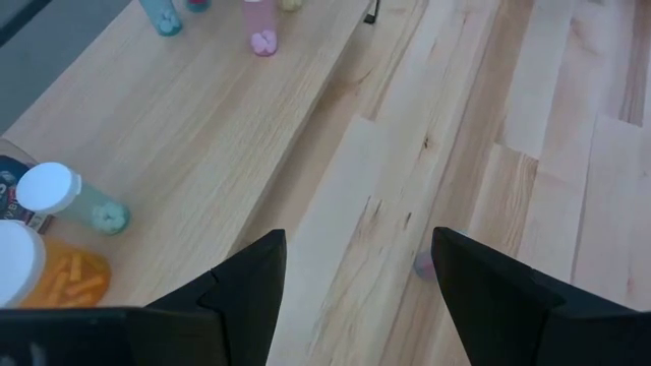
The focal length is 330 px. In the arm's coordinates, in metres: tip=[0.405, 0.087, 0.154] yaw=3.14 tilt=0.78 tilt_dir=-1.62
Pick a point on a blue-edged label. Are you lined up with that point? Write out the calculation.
Blue-edged label: pixel (14, 169)
Where the gripper would land, going straight down: (332, 296)
Gap right in the image ~ -0.190 m
Gap up in the image ~ 0.061 m
Image right, in the arm's axes = (cos(yaw), sin(yaw)) = (cos(3.14), sin(3.14)) = (-1.000, 0.002)
Image up, in the arm's axes = (-sin(yaw), cos(yaw)) = (-0.002, -1.000)
Move = gap right * image right + gap up * image up = -0.190 * (-1.000, 0.002) + 0.061 * (-0.002, -1.000) = (0.190, -0.061) m
Target = tip + move = (0.405, 0.087) + (0.190, -0.061) = (0.595, 0.026) m
Length of the move = sqrt(0.190**2 + (-0.061)**2) = 0.200 m
Lined up (within 0.02 m)? 0.200 >= 0.02, so no
